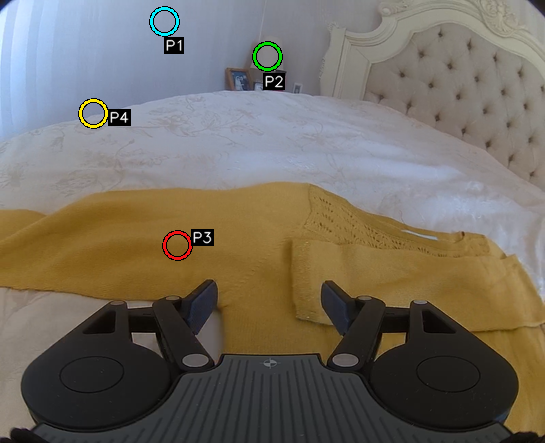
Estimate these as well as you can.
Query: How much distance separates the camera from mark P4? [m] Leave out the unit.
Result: 0.843
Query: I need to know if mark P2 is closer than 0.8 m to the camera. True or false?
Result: False
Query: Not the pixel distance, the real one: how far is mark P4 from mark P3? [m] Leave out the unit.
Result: 1.103
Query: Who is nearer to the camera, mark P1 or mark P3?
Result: mark P3
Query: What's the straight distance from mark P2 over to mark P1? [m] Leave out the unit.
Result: 0.636
